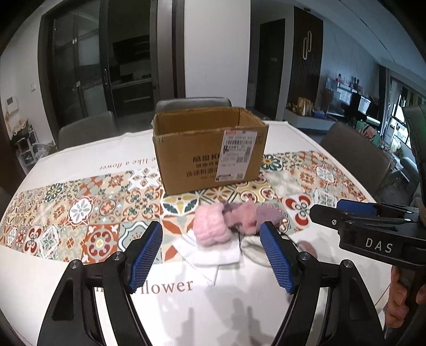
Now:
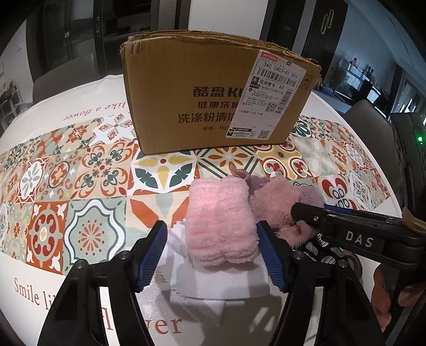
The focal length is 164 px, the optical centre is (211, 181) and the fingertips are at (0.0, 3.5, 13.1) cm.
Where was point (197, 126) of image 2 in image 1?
[197, 177]
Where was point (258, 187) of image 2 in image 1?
[235, 208]
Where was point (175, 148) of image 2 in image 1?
[186, 190]
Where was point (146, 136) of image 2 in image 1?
[169, 185]
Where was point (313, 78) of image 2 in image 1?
[264, 134]
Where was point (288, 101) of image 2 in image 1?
[250, 153]
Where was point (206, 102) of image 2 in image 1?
[200, 164]
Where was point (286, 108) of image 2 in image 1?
[249, 157]
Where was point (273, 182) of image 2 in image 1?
[244, 205]
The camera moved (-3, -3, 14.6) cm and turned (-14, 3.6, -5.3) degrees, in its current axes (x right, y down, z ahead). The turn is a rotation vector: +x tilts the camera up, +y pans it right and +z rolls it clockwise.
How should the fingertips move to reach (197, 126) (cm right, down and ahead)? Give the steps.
In image 1: (197, 177)
Lens distortion: small
With the camera's turn undone = (197, 177) rotated by (14, -3.6, 5.3) degrees = (188, 134)
Parallax in x = 188 - 197 = -9 px, too small to triangulate
Depth by eye ≈ 19.0 cm
Right of the camera ≈ -1.7 cm
Down from the camera ≈ -6.6 cm
From the fingertips = (right, down, depth) - fingertips = (-1.7, -6.6, 19.0) - (0.0, 3.5, 13.1) = (-1.7, -10.1, 5.9) cm
Between the fingers? no
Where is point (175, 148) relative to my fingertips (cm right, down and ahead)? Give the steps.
In image 1: (186, 190)
Lens distortion: small
With the camera's turn undone = (186, 190) rotated by (14, -3.6, 5.3) degrees = (176, 147)
Parallax in x = 176 - 175 = 1 px, too small to triangulate
Depth by eye ≈ 21.3 cm
Right of the camera = (x - centre x) * depth / focal length = (175 - 211) * 21.3 / 164 = -4.7 cm
Down from the camera = (y - centre y) * depth / focal length = (148 - 181) * 21.3 / 164 = -4.3 cm
From the fingertips = (right, down, depth) - fingertips = (-4.7, -4.3, 21.3) - (0.0, 3.5, 13.1) = (-4.7, -7.8, 8.2) cm
Between the fingers? no
